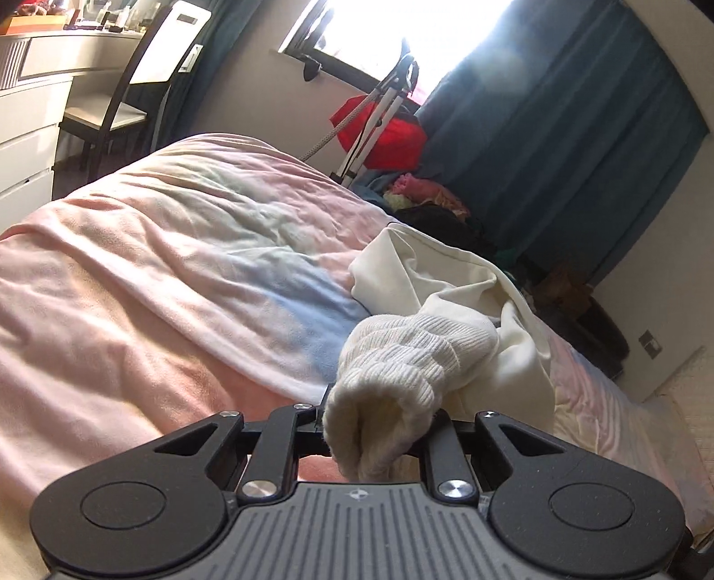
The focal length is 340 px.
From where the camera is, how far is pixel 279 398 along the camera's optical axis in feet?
0.817

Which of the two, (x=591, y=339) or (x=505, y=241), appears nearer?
(x=591, y=339)

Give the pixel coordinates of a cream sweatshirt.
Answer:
(451,277)

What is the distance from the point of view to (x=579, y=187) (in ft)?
4.973

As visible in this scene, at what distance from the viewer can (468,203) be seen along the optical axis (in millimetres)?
1681

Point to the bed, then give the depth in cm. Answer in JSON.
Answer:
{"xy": [176, 268], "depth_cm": 29.3}

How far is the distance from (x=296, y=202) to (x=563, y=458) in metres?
0.550

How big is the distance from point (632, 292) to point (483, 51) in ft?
5.269

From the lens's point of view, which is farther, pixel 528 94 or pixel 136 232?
pixel 528 94

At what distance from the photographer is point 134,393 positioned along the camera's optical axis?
0.554 ft

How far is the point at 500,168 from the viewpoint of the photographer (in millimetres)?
1562

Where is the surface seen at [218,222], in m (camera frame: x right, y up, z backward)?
(-0.173, 0.086, -0.390)

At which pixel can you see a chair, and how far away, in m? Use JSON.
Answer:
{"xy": [118, 101], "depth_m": 0.816}

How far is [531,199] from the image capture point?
1.604 meters

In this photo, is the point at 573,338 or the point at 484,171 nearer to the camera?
the point at 573,338

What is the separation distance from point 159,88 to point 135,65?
1.190ft

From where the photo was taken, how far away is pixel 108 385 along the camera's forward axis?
0.531ft

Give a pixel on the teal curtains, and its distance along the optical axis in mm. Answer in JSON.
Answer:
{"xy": [559, 133], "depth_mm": 1406}

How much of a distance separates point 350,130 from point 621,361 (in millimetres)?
1834

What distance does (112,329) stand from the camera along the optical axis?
197 millimetres

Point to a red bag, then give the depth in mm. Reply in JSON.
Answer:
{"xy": [402, 142], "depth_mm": 1290}

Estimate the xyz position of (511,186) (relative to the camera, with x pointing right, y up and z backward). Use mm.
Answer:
(825, 568, -1604)
